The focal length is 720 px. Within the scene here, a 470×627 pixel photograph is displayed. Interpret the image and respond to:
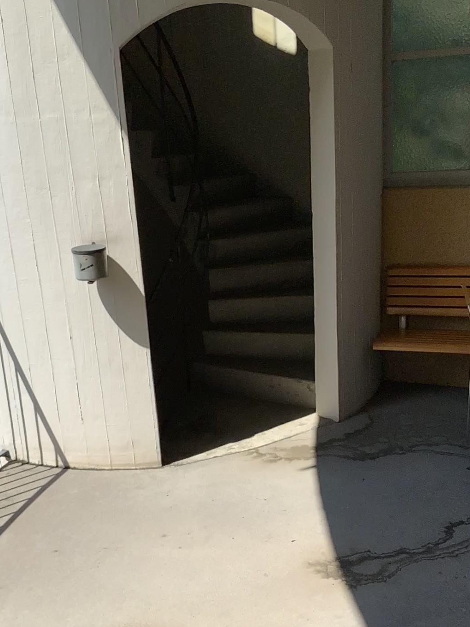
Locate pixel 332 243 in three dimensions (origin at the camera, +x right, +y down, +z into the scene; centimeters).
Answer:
(52, -38, 387)

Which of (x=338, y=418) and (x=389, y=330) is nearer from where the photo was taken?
(x=338, y=418)

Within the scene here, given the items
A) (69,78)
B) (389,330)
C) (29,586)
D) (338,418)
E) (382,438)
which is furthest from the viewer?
(389,330)

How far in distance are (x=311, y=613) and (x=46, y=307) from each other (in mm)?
1923

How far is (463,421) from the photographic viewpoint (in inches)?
155

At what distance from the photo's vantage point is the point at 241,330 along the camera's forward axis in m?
4.89

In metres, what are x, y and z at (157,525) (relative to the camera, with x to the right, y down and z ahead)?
(-0.34, 0.92, 3.06)

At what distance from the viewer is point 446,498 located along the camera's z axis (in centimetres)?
315

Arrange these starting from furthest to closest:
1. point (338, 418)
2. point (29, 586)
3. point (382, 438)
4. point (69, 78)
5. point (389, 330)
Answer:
point (389, 330) → point (338, 418) → point (382, 438) → point (69, 78) → point (29, 586)

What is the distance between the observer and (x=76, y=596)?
260 centimetres

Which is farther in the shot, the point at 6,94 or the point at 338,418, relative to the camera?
the point at 338,418

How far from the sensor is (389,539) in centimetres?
285

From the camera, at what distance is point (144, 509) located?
3.22 meters

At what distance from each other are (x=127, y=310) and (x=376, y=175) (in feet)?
5.77

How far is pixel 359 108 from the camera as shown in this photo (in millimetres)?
3958

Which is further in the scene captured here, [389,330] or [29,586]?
[389,330]

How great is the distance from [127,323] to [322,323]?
3.66 feet

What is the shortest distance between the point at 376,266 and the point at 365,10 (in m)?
1.44

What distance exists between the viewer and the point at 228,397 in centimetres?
452

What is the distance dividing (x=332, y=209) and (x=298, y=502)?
5.11ft

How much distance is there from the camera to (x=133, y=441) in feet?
11.9

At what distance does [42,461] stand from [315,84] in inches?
94.4

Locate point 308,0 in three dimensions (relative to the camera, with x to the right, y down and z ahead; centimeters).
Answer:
(35, -149, 349)
